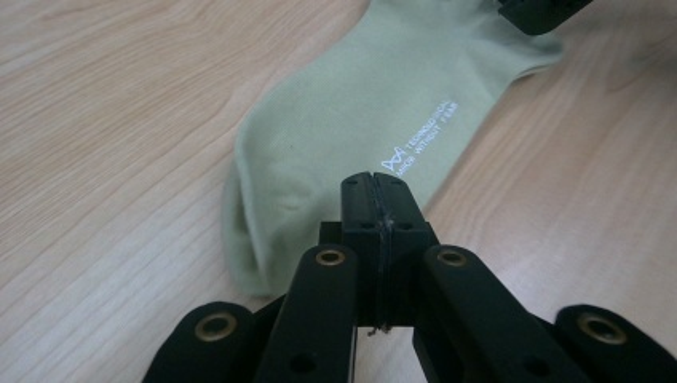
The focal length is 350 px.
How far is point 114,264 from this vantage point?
12.6cm

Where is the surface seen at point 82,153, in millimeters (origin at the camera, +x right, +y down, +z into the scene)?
(-106, -16, 142)

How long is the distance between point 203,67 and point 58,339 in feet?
0.399

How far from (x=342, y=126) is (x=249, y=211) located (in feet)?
0.177

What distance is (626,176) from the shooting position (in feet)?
0.513

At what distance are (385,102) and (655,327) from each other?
0.450 ft

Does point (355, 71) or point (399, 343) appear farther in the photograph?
point (355, 71)

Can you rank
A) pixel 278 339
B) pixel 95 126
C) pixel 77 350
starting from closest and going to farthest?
pixel 278 339 → pixel 77 350 → pixel 95 126

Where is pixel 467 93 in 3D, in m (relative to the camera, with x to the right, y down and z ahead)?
(0.060, -0.046, 0.163)

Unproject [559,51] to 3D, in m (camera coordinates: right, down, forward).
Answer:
(0.113, -0.072, 0.176)

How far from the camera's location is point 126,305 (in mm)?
121

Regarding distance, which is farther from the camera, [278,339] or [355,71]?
[355,71]

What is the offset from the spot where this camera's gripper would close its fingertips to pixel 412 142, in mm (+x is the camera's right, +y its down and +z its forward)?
(22, -28, 33)

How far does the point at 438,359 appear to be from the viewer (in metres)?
0.069

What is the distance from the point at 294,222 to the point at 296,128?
0.143 ft

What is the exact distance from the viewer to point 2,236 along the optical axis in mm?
127

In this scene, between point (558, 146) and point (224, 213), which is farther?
point (558, 146)

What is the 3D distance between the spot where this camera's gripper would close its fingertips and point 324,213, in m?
0.018

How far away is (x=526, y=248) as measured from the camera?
0.459 ft

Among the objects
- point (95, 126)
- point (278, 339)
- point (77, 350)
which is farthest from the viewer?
point (95, 126)

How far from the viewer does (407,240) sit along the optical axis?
79 millimetres

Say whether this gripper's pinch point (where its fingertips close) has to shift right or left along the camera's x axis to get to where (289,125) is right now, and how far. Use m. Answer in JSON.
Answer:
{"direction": "left", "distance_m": 0.030}

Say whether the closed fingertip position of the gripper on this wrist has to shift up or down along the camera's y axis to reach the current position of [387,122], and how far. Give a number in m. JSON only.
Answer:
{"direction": "up", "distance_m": 0.038}

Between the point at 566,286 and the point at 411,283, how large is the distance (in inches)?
3.60

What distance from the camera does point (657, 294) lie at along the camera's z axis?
0.136 m

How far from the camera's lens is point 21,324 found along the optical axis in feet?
0.383
